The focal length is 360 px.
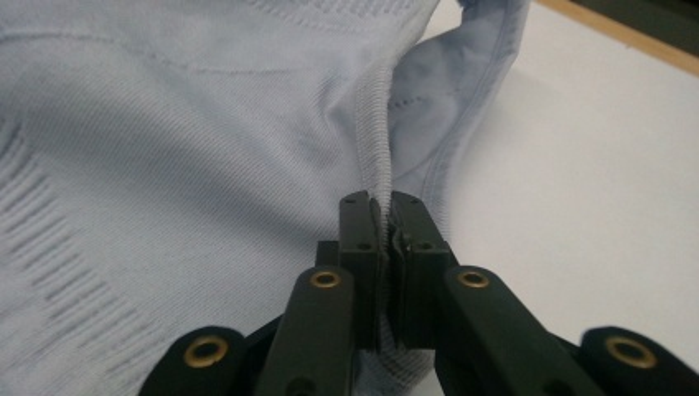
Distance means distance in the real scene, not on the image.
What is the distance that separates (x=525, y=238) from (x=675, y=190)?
10.2cm

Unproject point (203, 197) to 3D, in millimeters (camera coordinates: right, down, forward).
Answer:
(-51, 0, 126)

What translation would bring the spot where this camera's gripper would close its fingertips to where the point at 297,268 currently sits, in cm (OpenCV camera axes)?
(-2.5, 1.6, 0.2)

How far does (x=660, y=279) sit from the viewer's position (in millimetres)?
150

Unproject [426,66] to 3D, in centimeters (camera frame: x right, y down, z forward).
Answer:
(4.5, -7.6, 20.8)

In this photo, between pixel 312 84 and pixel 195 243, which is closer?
pixel 195 243

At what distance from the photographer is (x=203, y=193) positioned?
0.126 metres

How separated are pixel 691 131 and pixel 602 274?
0.489ft

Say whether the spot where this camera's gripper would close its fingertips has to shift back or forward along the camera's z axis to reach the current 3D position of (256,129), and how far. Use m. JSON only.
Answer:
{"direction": "forward", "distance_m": 0.046}

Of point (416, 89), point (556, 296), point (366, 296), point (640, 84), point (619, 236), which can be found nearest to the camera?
point (366, 296)

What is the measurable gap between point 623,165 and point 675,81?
12.7 cm

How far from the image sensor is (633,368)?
0.051 metres

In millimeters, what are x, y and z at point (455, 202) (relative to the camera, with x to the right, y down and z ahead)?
(47, 2, 158)

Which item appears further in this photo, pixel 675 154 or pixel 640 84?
pixel 640 84

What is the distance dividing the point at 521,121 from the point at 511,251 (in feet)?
0.294

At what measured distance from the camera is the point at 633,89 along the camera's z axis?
0.790ft

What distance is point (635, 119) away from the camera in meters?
0.219

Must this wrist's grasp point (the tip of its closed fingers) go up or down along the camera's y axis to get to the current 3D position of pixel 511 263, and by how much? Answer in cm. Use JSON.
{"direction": "down", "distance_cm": 2.0}

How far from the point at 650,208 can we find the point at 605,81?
11.1 centimetres

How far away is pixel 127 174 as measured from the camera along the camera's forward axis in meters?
0.124

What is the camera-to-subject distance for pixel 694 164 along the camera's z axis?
0.202m

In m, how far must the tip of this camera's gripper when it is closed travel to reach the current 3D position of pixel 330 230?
0.020

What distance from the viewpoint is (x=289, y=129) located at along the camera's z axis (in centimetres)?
16.5

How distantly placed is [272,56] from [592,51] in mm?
237

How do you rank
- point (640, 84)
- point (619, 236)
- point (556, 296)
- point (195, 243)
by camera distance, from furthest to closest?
point (640, 84) > point (619, 236) > point (556, 296) > point (195, 243)

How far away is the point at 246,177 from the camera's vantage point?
12.9 centimetres
